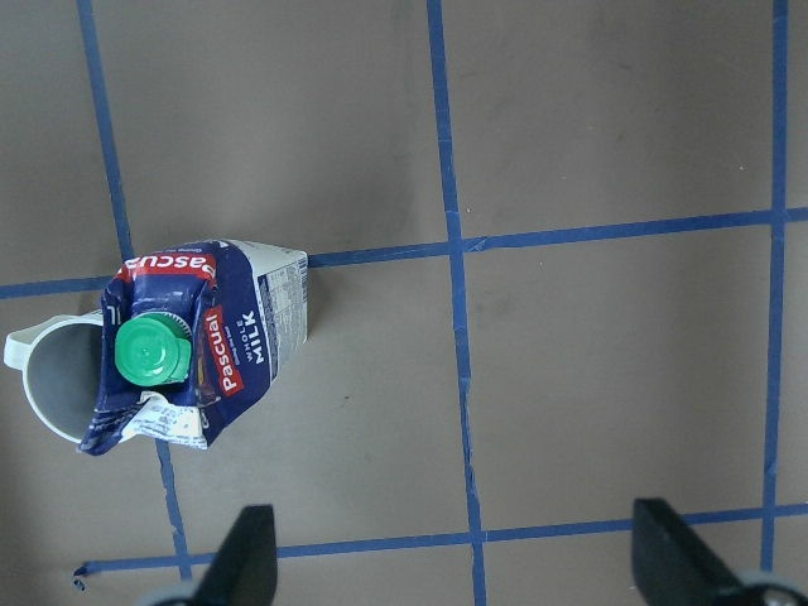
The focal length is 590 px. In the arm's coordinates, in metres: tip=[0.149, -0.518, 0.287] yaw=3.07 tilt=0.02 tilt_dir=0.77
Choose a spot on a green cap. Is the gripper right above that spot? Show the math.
Green cap: at (153, 346)
Where the gripper would land: (429, 330)
Gap right in the image ≈ -0.121 m
Gap up in the image ≈ 0.029 m, after correcting for the viewing angle (in raw pixels, the point is below the landing spot)
Image right, in the arm's axes = (cos(yaw), sin(yaw)) = (cos(3.07), sin(3.07)) = (-0.997, 0.072)
Image up, in the arm's axes = (-sin(yaw), cos(yaw)) = (-0.072, -0.997)
Move = gap right × image right + gap up × image up = -0.121 × (-0.997, 0.072) + 0.029 × (-0.072, -0.997) = (0.119, -0.038) m
New position = tip + move = (0.149, -0.518) + (0.119, -0.038) = (0.268, -0.556) m
Length of the move = √(0.119² + (-0.038)²) = 0.125 m
Lined up (within 0.02 m)? 0.125 ≥ 0.02, so no
